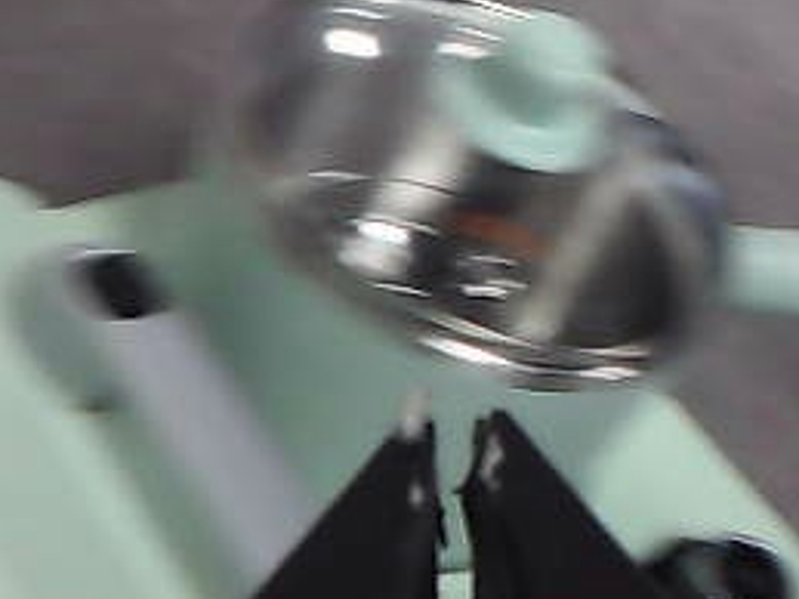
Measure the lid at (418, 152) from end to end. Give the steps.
Actual size ≈ 15.0 cm
Edges: (234, 82), (718, 268)
Apparent size = √((718 - 234)² + (268 - 82)²) = 519 px
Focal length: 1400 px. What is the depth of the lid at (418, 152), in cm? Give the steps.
Distance from the camera = focal length · actual size / apparent size = 1400 · 15.0 / 519 = 40.5 cm
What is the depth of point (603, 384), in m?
0.364
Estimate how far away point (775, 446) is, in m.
0.582
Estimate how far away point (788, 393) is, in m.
0.612
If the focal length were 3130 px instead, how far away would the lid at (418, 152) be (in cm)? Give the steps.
Distance from the camera = focal length · actual size / apparent size = 3130 · 15.0 / 519 = 90.5 cm
